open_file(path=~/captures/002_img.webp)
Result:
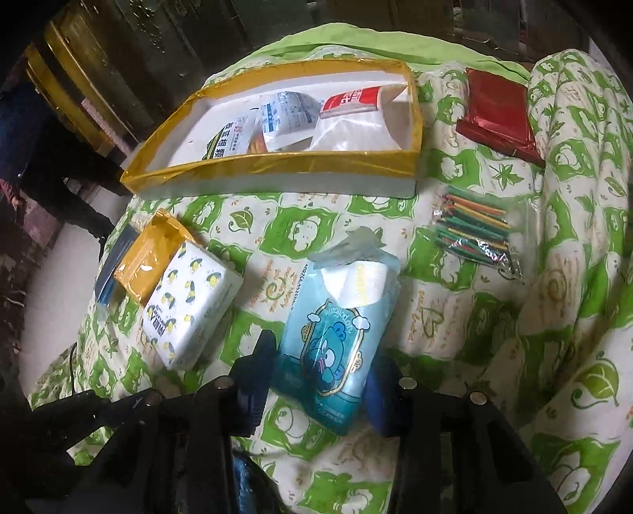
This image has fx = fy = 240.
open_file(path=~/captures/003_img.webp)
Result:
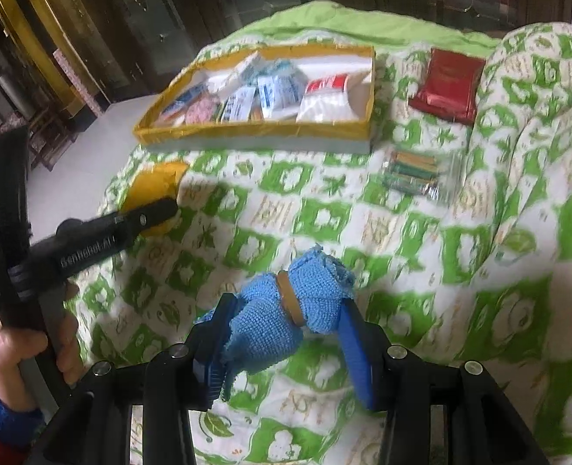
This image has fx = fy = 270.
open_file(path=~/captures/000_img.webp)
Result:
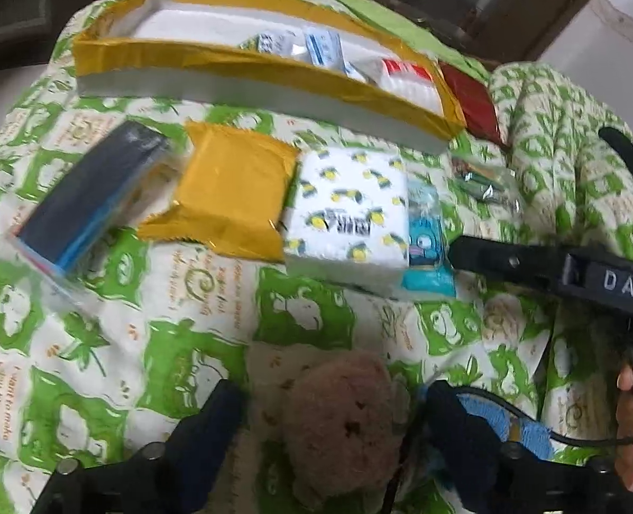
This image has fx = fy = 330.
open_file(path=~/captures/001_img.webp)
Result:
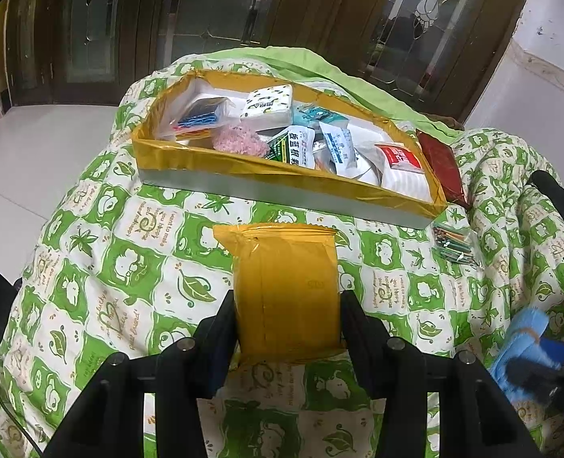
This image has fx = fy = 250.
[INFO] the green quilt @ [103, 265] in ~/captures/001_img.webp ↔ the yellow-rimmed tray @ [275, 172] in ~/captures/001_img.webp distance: 13.8 cm
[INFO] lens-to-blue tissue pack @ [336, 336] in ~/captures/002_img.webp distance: 9.7 cm
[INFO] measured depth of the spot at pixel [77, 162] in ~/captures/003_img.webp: 158.9 cm
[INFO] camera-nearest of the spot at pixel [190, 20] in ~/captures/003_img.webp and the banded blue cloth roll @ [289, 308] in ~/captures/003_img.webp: The banded blue cloth roll @ [289, 308] in ~/captures/003_img.webp
